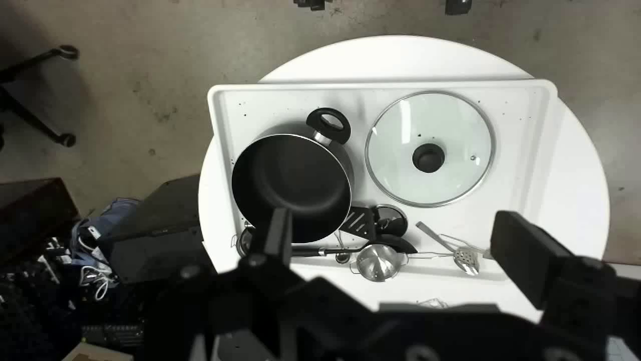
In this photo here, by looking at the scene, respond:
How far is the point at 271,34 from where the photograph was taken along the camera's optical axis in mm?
1437

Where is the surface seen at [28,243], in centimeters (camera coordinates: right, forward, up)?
(-143.7, 181.4, -31.2)

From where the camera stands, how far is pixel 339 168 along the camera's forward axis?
81.1cm

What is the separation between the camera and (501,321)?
94 millimetres

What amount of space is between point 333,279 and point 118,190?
156.7 centimetres

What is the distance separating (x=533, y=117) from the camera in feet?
2.163

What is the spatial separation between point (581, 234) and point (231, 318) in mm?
829

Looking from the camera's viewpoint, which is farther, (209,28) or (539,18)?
(209,28)

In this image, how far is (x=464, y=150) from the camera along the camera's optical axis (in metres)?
0.725

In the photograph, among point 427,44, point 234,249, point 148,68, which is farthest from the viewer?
point 148,68

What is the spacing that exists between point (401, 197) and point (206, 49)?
1.135 metres

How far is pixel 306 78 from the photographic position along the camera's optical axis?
733 mm

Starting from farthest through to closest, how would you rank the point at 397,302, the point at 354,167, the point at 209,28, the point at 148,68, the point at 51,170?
the point at 51,170 → the point at 148,68 → the point at 209,28 → the point at 397,302 → the point at 354,167

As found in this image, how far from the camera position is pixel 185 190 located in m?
1.705

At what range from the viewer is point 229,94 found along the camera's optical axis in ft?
2.541

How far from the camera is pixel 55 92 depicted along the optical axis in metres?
1.777

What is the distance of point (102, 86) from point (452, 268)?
1708 millimetres

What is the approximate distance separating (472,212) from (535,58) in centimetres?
81.2

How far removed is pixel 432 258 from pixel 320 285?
80.8 centimetres

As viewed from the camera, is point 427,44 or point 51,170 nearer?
point 427,44

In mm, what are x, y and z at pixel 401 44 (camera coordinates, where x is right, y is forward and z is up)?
(147, 665, 246)

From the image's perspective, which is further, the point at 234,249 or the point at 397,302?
the point at 234,249

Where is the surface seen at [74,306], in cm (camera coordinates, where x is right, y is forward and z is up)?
(-130.7, 195.9, -66.8)
